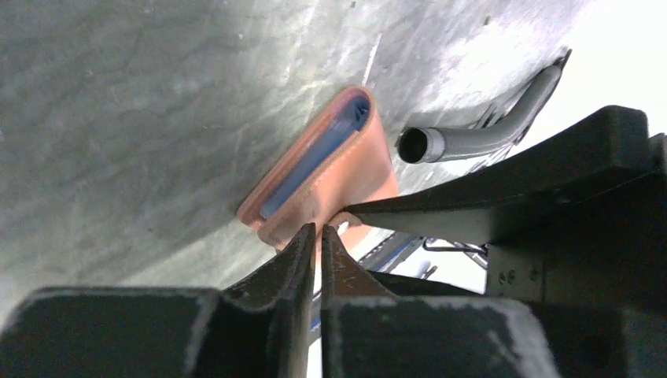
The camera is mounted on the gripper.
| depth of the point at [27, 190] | 3.0 in. |
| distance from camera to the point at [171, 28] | 3.1 in. |
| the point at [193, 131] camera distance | 4.0 in. |
